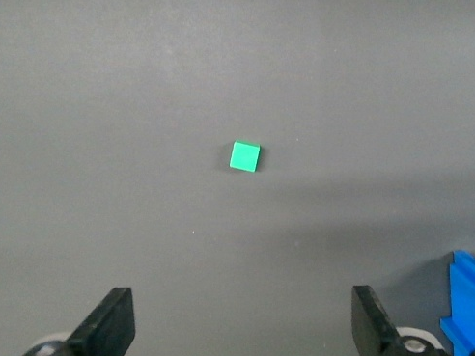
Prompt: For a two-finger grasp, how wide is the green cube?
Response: 3.8 cm

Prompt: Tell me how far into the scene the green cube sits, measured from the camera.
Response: 53.1 cm

